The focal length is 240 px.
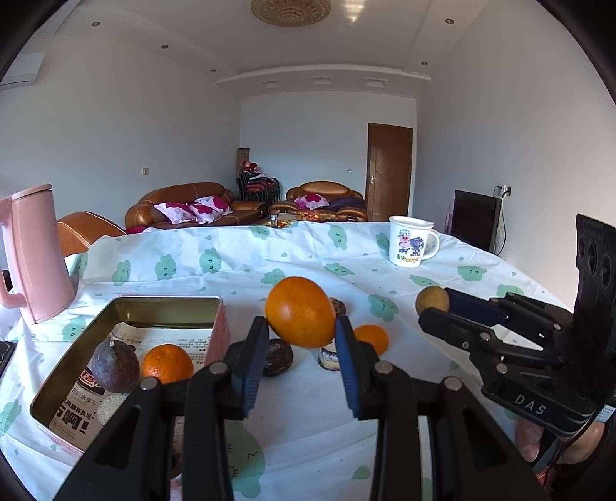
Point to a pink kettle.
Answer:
(30, 254)

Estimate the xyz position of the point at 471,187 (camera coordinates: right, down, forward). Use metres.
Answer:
(1.736, -0.783, 1.851)

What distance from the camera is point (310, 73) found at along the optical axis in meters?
2.988

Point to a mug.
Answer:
[410,240]

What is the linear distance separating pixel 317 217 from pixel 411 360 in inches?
86.64

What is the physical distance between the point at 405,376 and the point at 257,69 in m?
4.401

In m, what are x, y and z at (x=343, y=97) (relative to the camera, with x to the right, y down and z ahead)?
(0.812, -3.207, 3.665)

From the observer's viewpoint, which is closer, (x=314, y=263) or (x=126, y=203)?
(x=314, y=263)

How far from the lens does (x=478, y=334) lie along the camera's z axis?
104mm

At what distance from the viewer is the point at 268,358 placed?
19.7 cm

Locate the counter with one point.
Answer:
(404,347)

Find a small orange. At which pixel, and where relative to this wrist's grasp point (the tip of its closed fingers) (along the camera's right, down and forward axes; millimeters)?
[167, 364], offset (-109, 47, 26)

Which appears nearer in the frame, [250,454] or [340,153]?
[250,454]

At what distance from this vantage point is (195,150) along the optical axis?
3127 mm

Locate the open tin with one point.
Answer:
(69, 370)

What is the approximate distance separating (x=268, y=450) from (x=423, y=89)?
15.235 feet

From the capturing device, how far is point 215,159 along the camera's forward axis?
12.045ft

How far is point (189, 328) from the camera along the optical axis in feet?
0.832

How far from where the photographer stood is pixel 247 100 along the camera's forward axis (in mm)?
4006

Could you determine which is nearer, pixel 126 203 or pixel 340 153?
pixel 126 203

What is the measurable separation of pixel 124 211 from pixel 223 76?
112.99 inches

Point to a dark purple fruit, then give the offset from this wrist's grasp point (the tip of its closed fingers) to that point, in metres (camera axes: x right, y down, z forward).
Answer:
[115, 365], offset (-0.155, 0.051, 0.006)

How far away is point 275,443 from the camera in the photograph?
0.438 ft
